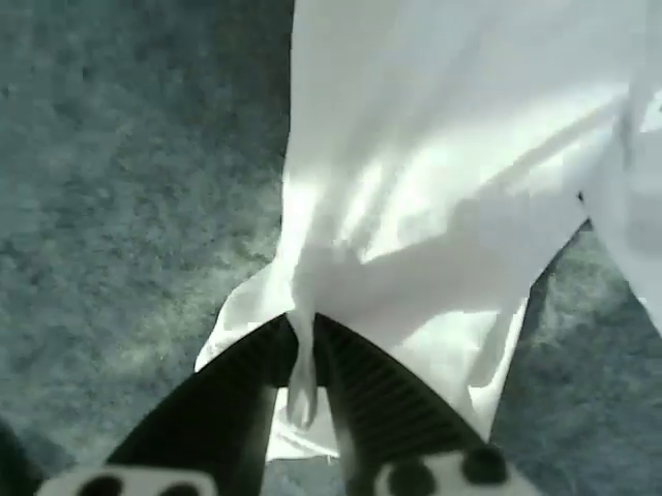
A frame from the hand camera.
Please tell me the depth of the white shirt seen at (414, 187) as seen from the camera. ~14.8 cm
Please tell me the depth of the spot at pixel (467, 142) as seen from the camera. ~14.5 cm
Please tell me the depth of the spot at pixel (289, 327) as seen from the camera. ~12.8 cm
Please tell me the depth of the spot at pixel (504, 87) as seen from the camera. ~14.0 cm
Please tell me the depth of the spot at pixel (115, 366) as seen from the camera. ~19.0 cm
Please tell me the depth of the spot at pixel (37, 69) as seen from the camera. ~14.7 cm
